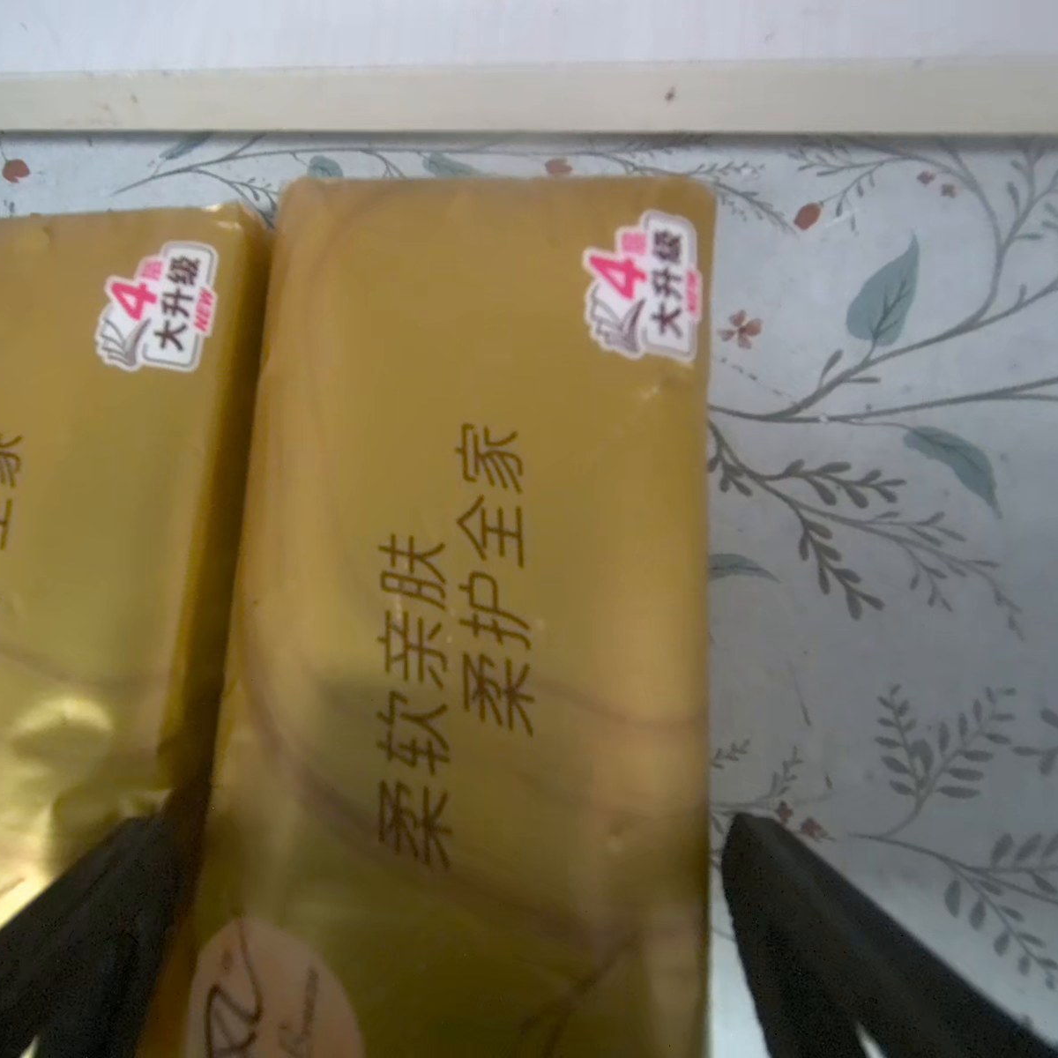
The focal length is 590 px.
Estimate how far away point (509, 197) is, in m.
0.104
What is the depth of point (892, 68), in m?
0.108
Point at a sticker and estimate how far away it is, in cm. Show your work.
Position in the image: (646, 280)
Opposite edges: (640, 217), (646, 355)
Span in the image = √((646 - 640)² + (355 - 217)²) = 138 px
Real span ≈ 2.3 cm
Depth = focal length · real span / span in the image = 590 · 2.3 / 138 = 9.8 cm
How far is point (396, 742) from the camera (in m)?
0.086
